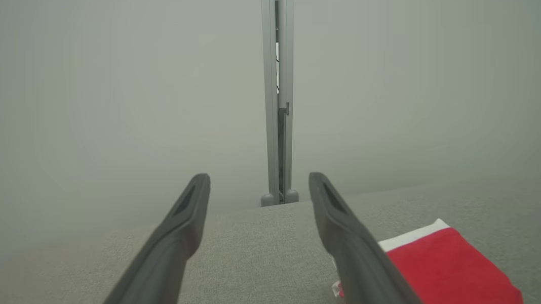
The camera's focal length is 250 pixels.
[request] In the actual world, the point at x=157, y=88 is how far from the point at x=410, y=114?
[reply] ~690 mm
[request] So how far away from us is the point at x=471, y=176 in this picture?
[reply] It's about 838 mm away.
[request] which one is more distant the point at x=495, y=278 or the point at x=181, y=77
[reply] That would be the point at x=181, y=77.
